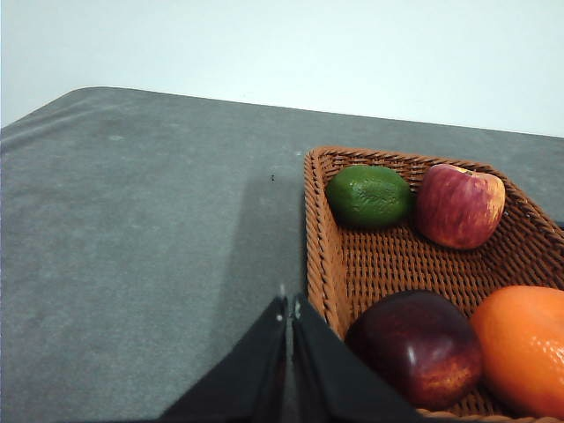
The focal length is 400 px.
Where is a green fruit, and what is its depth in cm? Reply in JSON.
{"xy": [369, 196], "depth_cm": 34.9}
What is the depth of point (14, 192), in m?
0.385
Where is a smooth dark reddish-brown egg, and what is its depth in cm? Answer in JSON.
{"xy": [414, 348], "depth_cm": 19.4}
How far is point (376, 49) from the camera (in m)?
0.670
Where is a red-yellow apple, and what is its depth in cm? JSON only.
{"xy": [459, 204], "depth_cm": 32.9}
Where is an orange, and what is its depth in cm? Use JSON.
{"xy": [524, 344], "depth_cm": 20.8}
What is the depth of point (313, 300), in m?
0.215
